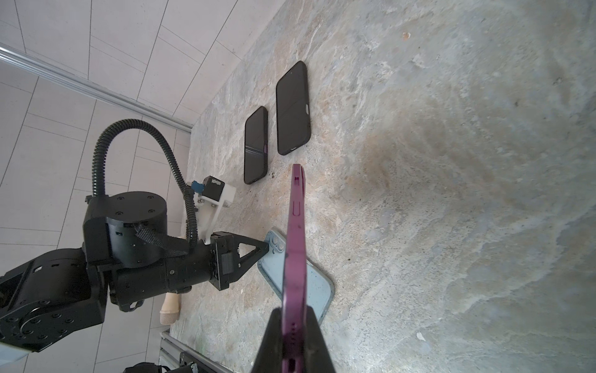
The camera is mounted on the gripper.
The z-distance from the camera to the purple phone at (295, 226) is 9.3 centimeters.
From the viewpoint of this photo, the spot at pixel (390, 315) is 21.0 centimeters away.
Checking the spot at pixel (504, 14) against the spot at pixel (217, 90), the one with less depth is the spot at pixel (504, 14).
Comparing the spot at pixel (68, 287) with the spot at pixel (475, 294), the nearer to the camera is the spot at pixel (475, 294).
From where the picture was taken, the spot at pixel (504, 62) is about 17.9 centimeters away.
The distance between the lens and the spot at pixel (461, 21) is 20.7 centimeters.
